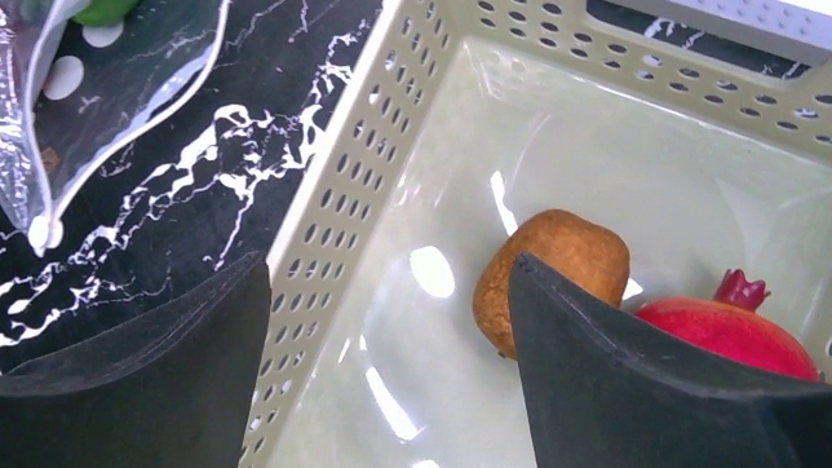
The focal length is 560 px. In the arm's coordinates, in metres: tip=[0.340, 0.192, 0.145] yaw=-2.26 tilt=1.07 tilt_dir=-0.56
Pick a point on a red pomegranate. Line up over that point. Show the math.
Red pomegranate: at (718, 323)
Going straight down, the gripper lands at: (435, 271)
Offset right in the picture ≈ 0.105 m
Offset up in the picture ≈ -0.020 m
Picture right, in the arm's axes = (cos(yaw), sin(yaw)) = (cos(-2.26), sin(-2.26)) = (-0.636, -0.772)
Picture up, in the arm's axes = (-sin(yaw), cos(yaw)) = (0.772, -0.636)
Move = offset right × picture right + offset up × picture up = 0.105 × (-0.636, -0.772) + (-0.020) × (0.772, -0.636) = (-0.082, -0.068) m
Target = tip + move = (0.340, 0.192) + (-0.082, -0.068) = (0.258, 0.124) m
Length of the move = √((-0.082)² + (-0.068)²) = 0.107 m
Lined up to begin with (within 0.02 m)? 0.107 ≥ 0.02, so no
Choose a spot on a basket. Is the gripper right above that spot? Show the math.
Basket: at (521, 110)
Going straight down, the gripper lands at: (435, 271)
Offset right in the picture ≈ 0.044 m
Offset up in the picture ≈ 0.077 m
Picture right, in the arm's axes = (cos(yaw), sin(yaw)) = (cos(-2.26), sin(-2.26)) = (-0.636, -0.772)
Picture up, in the arm's axes = (-sin(yaw), cos(yaw)) = (0.772, -0.636)
Move = offset right × picture right + offset up × picture up = 0.044 × (-0.636, -0.772) + 0.077 × (0.772, -0.636) = (0.031, -0.083) m
Target = tip + move = (0.340, 0.192) + (0.031, -0.083) = (0.371, 0.109) m
Length of the move = √(0.031² + (-0.083)²) = 0.089 m
Lined up (within 0.02 m)? 0.089 ≥ 0.02, so no
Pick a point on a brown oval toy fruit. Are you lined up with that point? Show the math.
Brown oval toy fruit: at (574, 243)
Going straight down, the gripper lands at: (435, 271)
Offset right in the picture ≈ 0.061 m
Offset up in the picture ≈ 0.009 m
Picture right, in the arm's axes = (cos(yaw), sin(yaw)) = (cos(-2.26), sin(-2.26)) = (-0.636, -0.772)
Picture up, in the arm's axes = (-sin(yaw), cos(yaw)) = (0.772, -0.636)
Move = offset right × picture right + offset up × picture up = 0.061 × (-0.636, -0.772) + 0.009 × (0.772, -0.636) = (-0.032, -0.053) m
Target = tip + move = (0.340, 0.192) + (-0.032, -0.053) = (0.308, 0.139) m
Length of the move = √((-0.032)² + (-0.053)²) = 0.062 m
Lined up (within 0.02 m)? 0.062 ≥ 0.02, so no
